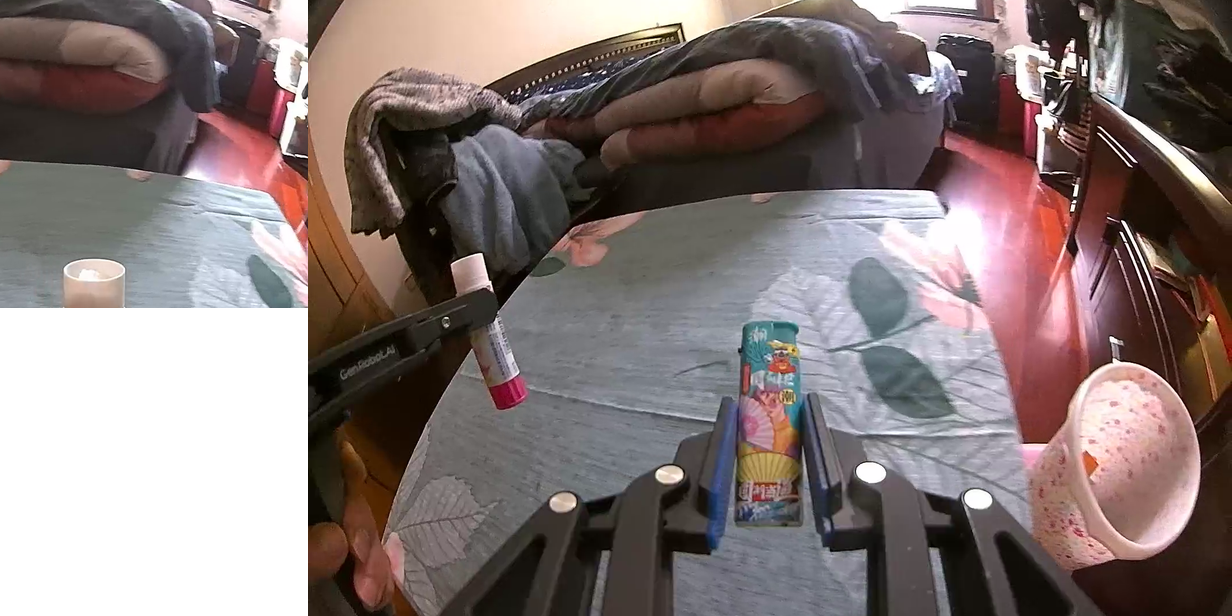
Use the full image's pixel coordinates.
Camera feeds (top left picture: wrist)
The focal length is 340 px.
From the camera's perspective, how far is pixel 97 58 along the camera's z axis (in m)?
0.561

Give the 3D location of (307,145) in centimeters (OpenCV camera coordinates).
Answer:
(97.6, -10.3, 201.0)

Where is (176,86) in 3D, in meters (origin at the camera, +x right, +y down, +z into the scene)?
(0.046, -0.131, 0.655)

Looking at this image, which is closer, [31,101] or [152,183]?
[152,183]

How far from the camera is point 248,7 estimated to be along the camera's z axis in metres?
2.818

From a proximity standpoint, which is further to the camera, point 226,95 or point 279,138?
point 226,95

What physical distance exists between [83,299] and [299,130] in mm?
2159

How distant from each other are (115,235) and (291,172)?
6.221 ft

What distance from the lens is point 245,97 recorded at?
9.271 ft

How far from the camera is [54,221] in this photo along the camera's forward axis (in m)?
0.337

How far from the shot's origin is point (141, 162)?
614 millimetres

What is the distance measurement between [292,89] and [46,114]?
2.092 metres

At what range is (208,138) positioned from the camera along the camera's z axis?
2091 mm

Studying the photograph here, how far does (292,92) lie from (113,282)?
2463 mm

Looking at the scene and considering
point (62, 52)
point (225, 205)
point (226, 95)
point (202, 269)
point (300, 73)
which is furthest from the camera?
point (226, 95)

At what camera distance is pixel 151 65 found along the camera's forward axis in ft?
1.783

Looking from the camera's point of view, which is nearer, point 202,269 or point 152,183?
point 202,269

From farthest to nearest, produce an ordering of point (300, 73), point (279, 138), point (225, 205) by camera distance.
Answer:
point (279, 138) > point (300, 73) > point (225, 205)

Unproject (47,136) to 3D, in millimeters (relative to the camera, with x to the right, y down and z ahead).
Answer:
(-197, -38, 617)

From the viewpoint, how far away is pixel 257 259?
1.199ft

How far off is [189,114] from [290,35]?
2.616m

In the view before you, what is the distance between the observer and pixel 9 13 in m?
0.596

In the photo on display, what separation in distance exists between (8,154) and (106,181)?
314 mm
